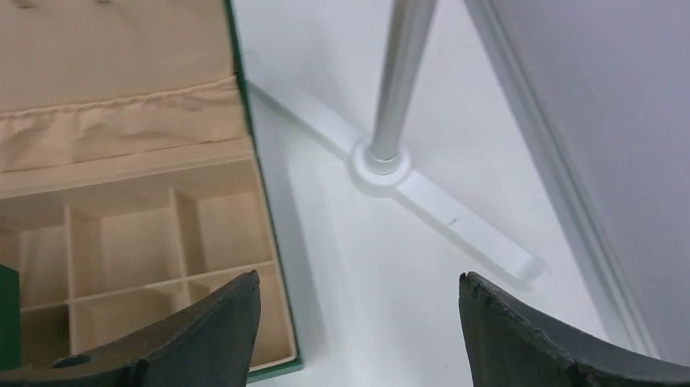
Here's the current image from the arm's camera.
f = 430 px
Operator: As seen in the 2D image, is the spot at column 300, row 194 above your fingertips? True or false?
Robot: true
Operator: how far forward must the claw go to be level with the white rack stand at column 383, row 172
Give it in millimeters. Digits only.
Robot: 209
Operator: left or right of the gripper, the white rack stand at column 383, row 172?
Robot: right
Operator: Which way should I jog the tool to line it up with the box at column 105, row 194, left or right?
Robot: left
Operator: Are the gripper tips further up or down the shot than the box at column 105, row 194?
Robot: down
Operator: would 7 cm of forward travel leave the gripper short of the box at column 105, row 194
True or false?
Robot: true
